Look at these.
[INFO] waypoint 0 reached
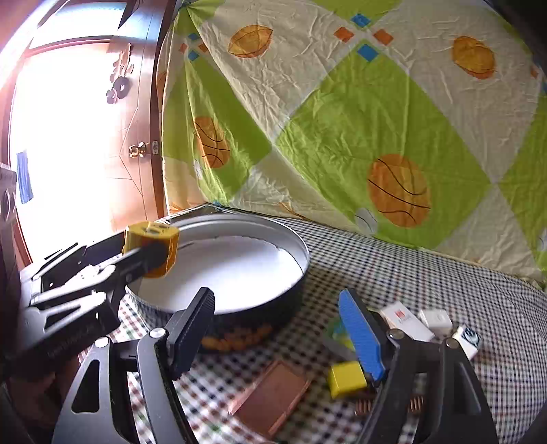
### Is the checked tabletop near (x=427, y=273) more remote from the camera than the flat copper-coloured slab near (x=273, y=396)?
yes

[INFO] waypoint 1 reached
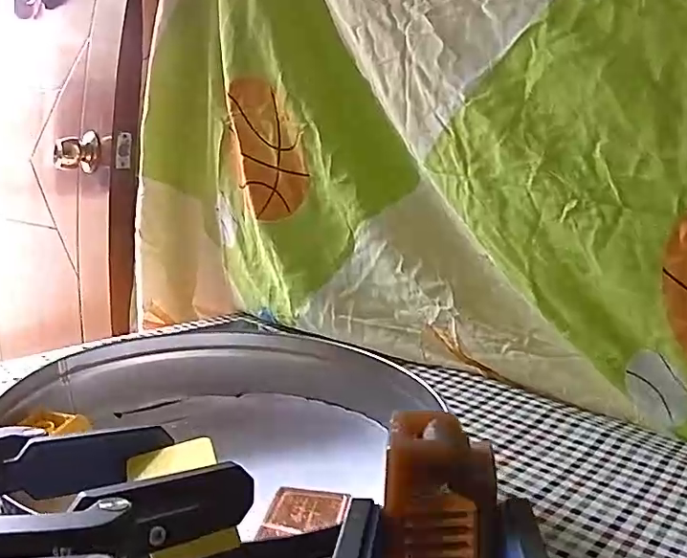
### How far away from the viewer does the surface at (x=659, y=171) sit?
39.5 centimetres

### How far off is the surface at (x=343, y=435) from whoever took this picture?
39.4 centimetres

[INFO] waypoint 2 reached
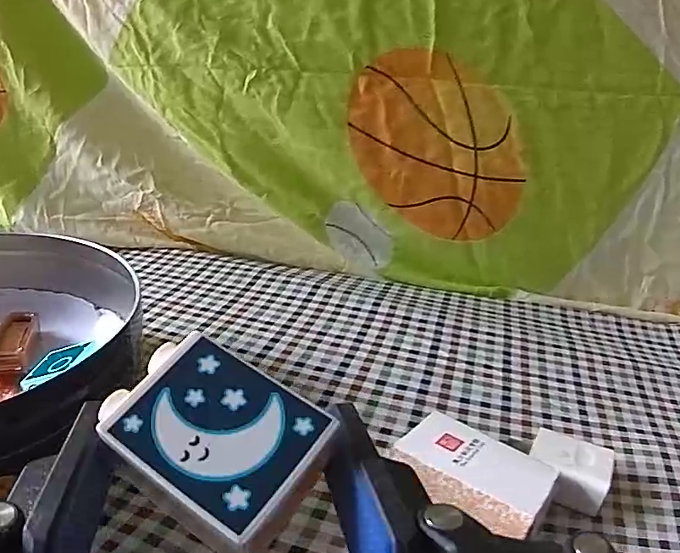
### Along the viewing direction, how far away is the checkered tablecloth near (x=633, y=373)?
35.1 centimetres

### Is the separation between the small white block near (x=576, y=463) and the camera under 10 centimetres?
no

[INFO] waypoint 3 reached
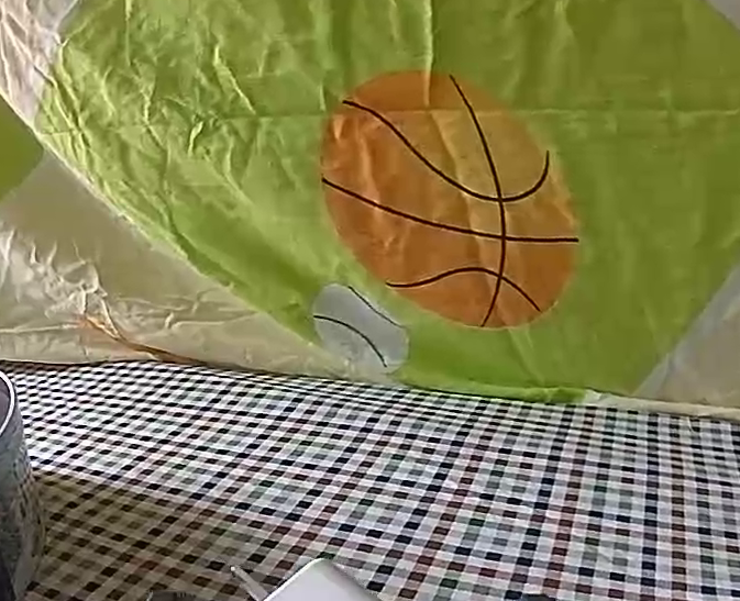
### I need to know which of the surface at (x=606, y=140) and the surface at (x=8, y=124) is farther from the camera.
the surface at (x=8, y=124)

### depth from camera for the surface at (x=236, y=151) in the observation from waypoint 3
42.0 centimetres

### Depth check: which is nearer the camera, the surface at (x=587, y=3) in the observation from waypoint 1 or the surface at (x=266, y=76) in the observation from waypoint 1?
the surface at (x=587, y=3) in the observation from waypoint 1

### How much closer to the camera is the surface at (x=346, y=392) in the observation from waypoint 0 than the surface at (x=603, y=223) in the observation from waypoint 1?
28.7 centimetres

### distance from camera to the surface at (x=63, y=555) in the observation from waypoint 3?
26.9 centimetres

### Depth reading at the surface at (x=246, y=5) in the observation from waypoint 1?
65.0 centimetres

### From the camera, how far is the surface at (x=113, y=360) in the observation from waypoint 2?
21.2 centimetres

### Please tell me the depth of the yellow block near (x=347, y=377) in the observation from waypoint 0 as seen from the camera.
15.2 centimetres

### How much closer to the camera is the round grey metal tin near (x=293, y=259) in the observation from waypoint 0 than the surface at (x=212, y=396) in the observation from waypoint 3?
10.0 centimetres

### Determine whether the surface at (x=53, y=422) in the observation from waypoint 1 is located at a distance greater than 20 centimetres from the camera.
yes

